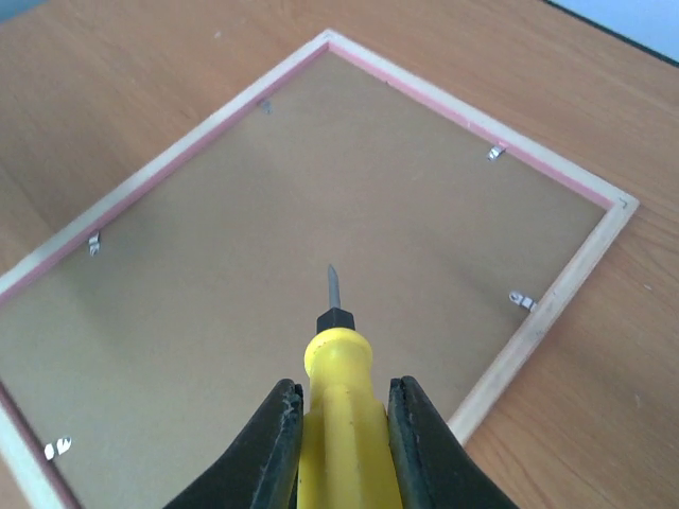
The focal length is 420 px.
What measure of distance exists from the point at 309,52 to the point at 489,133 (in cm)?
20.4

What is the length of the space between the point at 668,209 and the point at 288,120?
13.25 inches

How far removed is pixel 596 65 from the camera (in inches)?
16.06

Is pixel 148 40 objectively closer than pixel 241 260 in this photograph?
No

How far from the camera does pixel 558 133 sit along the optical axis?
37.3 cm

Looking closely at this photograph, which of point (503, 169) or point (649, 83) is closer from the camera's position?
point (503, 169)

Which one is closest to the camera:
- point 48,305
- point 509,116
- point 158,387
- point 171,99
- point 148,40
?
point 158,387

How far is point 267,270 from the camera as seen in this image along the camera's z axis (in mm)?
326

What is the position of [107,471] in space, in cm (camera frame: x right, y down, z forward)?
(-15.3, 14.5, 27.2)

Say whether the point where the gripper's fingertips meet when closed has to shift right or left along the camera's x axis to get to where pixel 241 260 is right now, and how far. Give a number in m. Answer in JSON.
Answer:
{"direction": "left", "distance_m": 0.080}

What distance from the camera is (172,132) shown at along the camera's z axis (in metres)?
0.406

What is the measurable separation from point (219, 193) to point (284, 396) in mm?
315

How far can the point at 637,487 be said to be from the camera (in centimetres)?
24.9

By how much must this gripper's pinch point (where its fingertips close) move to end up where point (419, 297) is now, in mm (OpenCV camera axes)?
(58, 0, 210)

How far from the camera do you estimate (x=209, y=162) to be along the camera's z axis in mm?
386

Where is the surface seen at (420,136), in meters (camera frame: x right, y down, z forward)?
(0.075, -0.106, 0.380)

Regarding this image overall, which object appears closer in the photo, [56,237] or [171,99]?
[56,237]

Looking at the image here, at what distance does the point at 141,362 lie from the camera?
0.301 metres

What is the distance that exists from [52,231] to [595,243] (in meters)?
0.447

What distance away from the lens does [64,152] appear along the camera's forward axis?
404 millimetres

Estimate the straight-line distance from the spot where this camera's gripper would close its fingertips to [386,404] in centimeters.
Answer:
19.4

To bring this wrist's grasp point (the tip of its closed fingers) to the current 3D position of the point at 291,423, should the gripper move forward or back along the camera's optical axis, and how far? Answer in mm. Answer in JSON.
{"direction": "back", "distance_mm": 19}

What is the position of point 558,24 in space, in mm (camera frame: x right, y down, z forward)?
(234, -243, 438)

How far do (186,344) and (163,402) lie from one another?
0.138 ft

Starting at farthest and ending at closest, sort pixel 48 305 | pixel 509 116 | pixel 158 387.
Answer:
pixel 509 116 > pixel 48 305 > pixel 158 387

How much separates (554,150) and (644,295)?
0.142 metres

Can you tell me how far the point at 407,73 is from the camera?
40.7 cm
